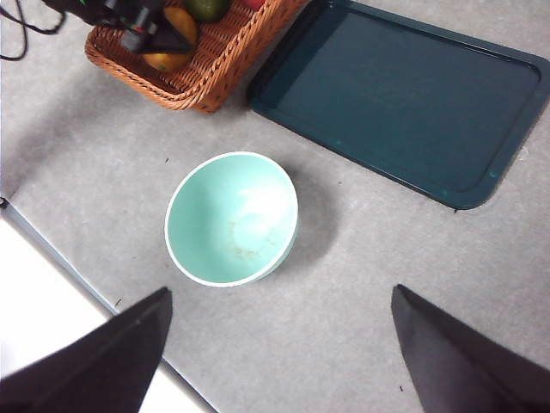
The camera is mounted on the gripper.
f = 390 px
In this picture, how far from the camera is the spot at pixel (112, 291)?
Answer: 395mm
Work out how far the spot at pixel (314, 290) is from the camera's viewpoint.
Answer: 341mm
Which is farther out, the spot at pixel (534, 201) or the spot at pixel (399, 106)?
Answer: The spot at pixel (399, 106)
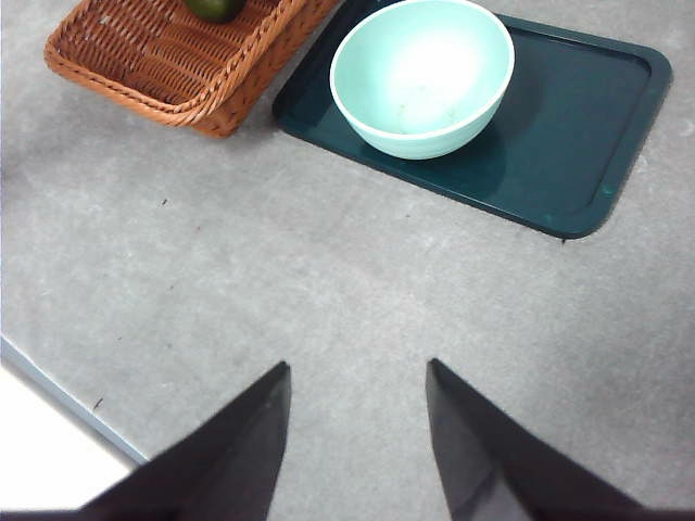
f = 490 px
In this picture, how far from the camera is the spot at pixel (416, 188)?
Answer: 358mm
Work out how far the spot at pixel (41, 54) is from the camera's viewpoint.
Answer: 511mm
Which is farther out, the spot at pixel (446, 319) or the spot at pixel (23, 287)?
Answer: The spot at pixel (23, 287)
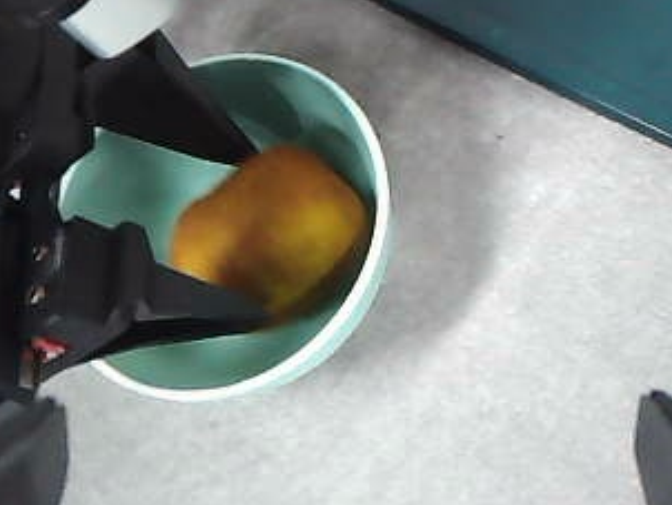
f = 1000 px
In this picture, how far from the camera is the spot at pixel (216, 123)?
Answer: 332mm
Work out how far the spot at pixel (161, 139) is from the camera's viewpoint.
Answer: 333mm
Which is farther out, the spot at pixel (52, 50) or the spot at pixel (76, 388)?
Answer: The spot at pixel (76, 388)
